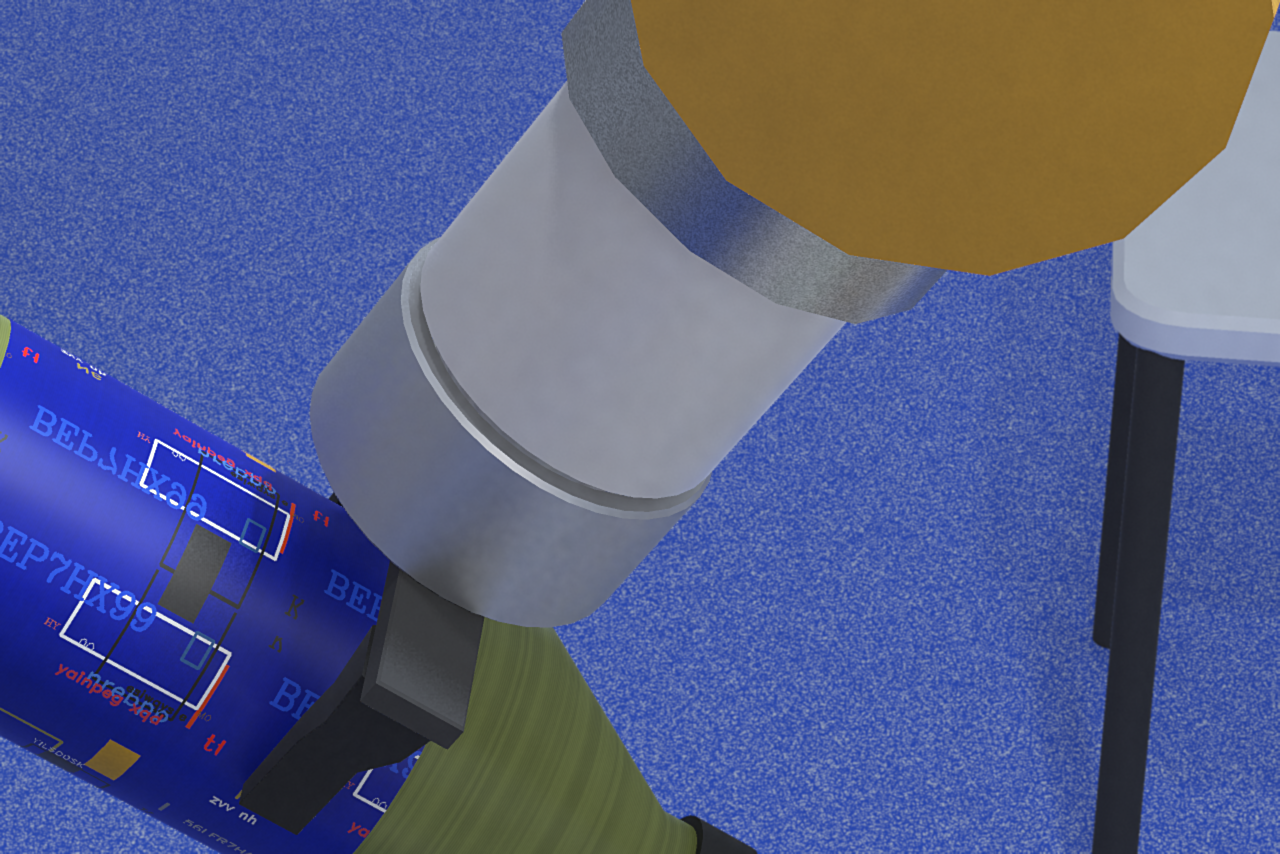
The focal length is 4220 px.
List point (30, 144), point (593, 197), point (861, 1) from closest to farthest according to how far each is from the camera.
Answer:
point (861, 1)
point (593, 197)
point (30, 144)

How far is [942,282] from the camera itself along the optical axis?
11.208 feet

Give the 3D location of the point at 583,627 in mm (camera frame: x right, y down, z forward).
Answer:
(-39, 140, 2940)

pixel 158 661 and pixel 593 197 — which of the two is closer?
pixel 593 197

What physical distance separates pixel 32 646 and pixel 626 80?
15.3 cm

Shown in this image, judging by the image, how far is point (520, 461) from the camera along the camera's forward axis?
0.695 m

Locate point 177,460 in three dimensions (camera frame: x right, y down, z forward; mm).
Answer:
(-81, 6, 739)

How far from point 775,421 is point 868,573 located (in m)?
0.230

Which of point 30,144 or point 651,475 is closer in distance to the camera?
point 651,475

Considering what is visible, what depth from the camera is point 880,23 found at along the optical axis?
2.012ft

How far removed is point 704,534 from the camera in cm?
305.6

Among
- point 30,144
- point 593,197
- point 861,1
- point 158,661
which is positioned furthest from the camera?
point 30,144

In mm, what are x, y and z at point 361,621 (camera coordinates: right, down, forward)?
(-49, 34, 743)

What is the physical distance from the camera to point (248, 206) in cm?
351.0

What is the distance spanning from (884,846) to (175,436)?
200.3cm

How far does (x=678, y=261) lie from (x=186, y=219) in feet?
9.344

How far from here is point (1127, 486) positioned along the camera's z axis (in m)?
2.442

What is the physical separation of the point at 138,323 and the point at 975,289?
0.672m

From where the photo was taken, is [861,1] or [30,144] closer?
[861,1]

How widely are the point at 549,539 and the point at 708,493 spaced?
2.406 meters

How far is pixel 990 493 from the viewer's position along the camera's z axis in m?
3.117

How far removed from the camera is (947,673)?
2898 millimetres

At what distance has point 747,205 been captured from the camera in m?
0.652
